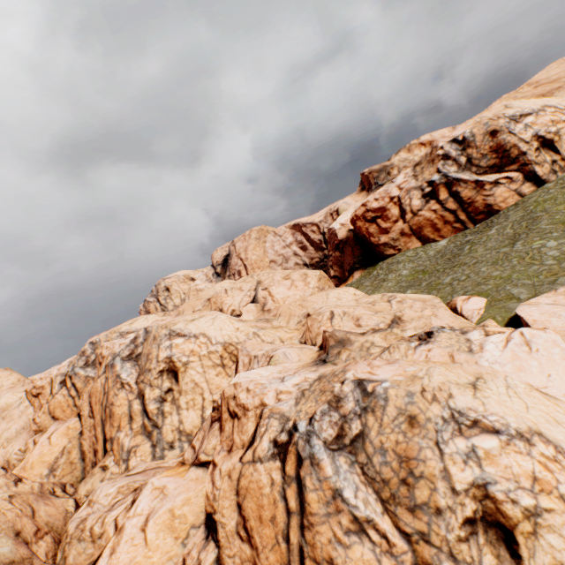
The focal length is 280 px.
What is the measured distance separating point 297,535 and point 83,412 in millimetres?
34140

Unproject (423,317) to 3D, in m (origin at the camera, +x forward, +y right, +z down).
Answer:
(23.31, 11.62, 2.88)

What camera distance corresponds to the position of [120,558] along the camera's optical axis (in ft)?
44.7

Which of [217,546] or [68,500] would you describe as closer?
[217,546]

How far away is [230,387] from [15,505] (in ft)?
46.5

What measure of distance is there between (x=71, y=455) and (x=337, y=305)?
111ft

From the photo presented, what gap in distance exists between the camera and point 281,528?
32.7 ft

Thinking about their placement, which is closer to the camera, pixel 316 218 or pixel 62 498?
pixel 62 498

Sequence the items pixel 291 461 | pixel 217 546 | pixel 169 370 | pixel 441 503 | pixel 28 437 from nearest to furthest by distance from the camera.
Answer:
pixel 441 503 < pixel 291 461 < pixel 217 546 < pixel 169 370 < pixel 28 437

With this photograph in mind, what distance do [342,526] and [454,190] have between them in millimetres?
44488

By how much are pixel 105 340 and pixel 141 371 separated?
55.5 feet

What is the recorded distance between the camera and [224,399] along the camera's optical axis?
52.1ft

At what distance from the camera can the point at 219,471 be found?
1306 centimetres

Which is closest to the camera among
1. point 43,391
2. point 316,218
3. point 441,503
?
point 441,503

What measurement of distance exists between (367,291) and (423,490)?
35.3 m

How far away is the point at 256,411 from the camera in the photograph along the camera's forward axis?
44.6 feet

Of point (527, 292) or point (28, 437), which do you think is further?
point (28, 437)

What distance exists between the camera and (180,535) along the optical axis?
1412 centimetres

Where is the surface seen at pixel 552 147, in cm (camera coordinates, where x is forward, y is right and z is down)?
(3759, 3589, -1792)

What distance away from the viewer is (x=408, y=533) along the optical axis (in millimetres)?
7910

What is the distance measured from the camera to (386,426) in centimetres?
990

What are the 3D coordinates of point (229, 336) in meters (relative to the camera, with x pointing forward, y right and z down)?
(29.48, -5.57, 5.67)

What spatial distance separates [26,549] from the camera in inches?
544
